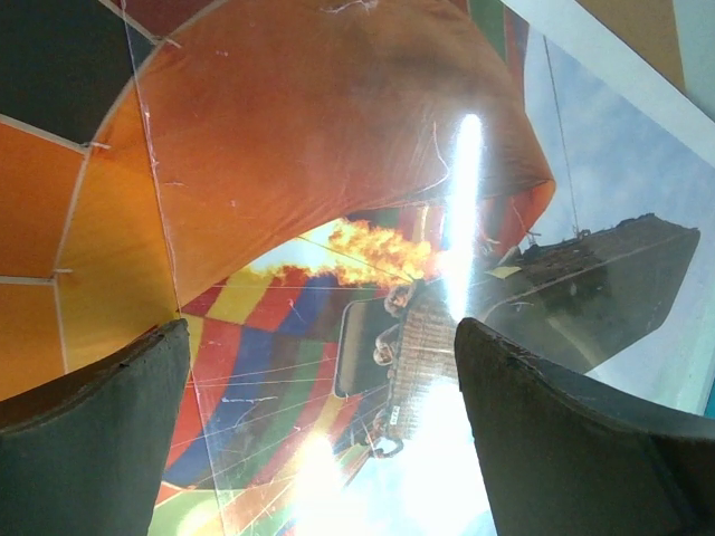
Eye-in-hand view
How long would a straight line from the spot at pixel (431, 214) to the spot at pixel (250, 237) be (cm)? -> 7.1 cm
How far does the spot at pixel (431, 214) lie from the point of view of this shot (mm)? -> 184 mm
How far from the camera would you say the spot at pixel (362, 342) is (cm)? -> 18.7 cm
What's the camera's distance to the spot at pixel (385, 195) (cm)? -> 17.1 cm
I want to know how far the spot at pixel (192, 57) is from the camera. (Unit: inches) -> 5.0 in
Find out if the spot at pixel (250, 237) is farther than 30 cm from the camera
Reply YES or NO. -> NO
